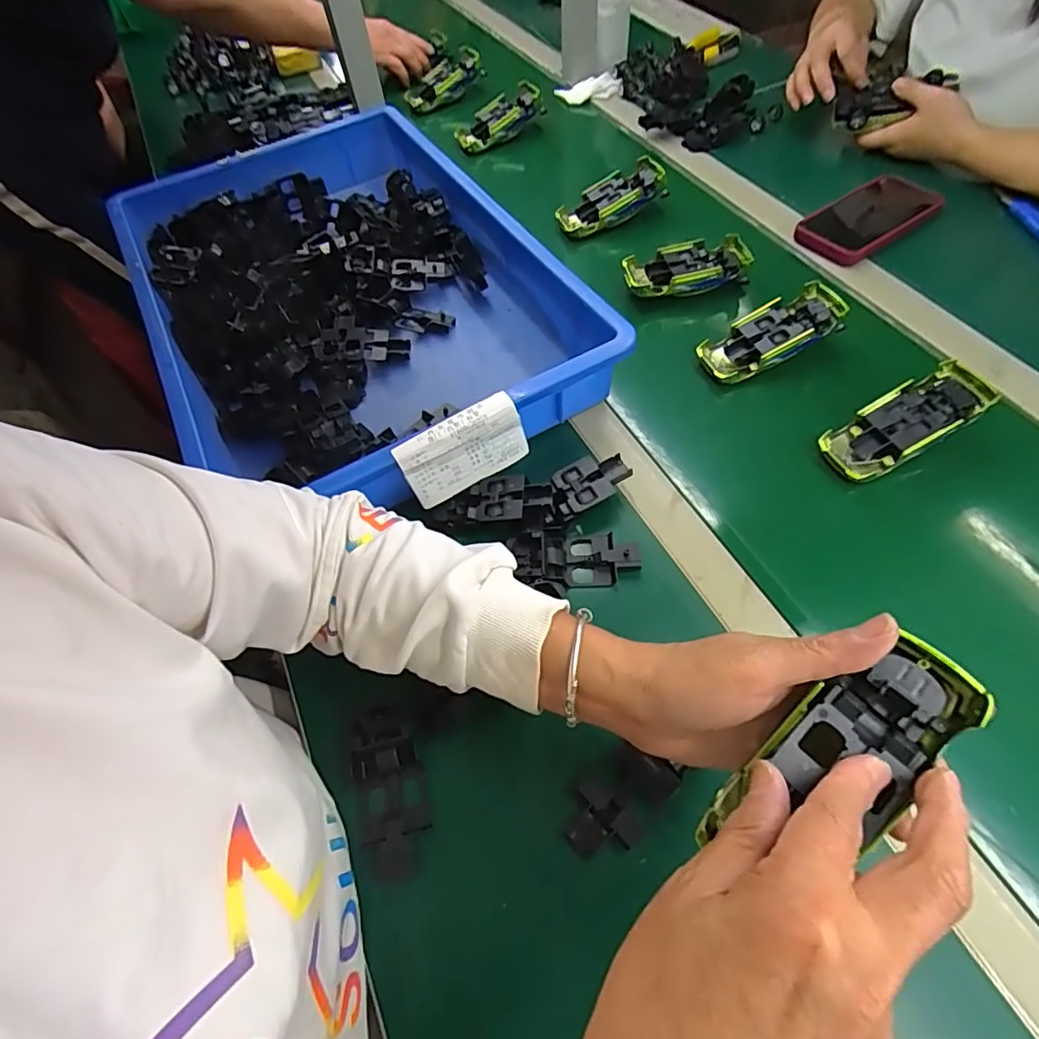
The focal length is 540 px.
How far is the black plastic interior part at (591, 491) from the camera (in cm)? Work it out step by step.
Opposite edges: (553, 513), (630, 468)
True span ≈ 7.4 cm
Apparent span = √((630 − 553)² + (513 − 468)²) = 89 px
Distance = focal length × true span ÷ apparent span = 540 × 7.4 ÷ 89 = 44.9 cm
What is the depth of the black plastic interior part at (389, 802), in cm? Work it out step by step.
Opposite edges: (376, 706), (402, 878)
True span ≈ 11.2 cm
Apparent span = √((402 − 376)² + (878 − 706)²) = 174 px
Distance = focal length × true span ÷ apparent span = 540 × 11.2 ÷ 174 = 34.8 cm
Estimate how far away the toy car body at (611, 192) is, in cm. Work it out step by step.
Opposite edges: (561, 231), (664, 170)
True span ≈ 14.7 cm
Apparent span = √((664 − 561)² + (231 − 170)²) = 120 px
Distance = focal length × true span ÷ apparent span = 540 × 14.7 ÷ 120 = 66.2 cm
